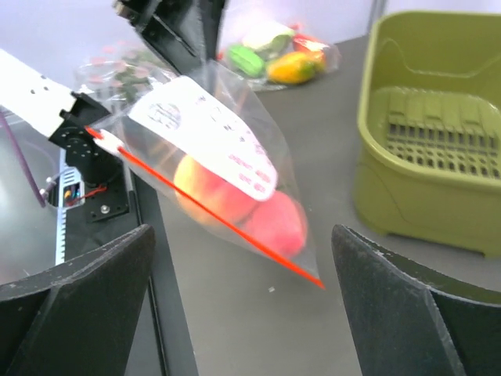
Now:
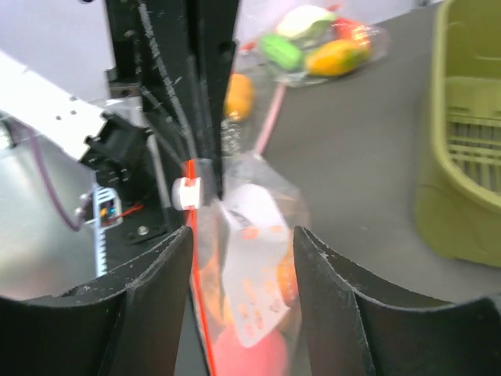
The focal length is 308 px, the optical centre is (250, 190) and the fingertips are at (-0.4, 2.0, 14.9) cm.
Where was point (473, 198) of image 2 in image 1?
[390, 166]
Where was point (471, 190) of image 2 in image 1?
[389, 160]
